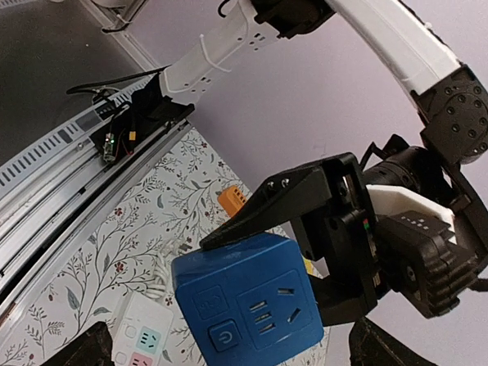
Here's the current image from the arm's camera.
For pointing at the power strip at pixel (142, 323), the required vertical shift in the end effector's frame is down.
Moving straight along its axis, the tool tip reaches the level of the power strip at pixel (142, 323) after 0.190 meters.
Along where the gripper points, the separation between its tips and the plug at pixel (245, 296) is 0.023 meters.
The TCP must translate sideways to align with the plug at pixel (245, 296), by 0.007 meters right.
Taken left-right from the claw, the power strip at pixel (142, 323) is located 0.122 meters left.
